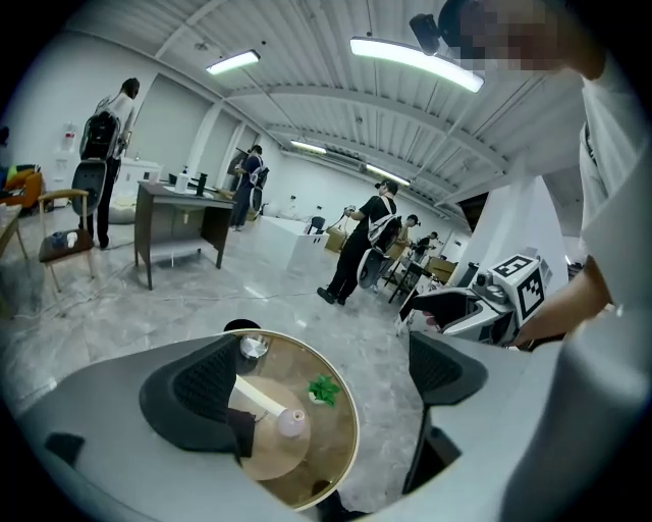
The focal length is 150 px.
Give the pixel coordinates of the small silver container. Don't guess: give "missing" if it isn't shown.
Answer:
(252, 346)
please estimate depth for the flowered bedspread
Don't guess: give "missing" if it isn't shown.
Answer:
missing
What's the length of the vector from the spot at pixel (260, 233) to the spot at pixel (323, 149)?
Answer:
3.35 meters.
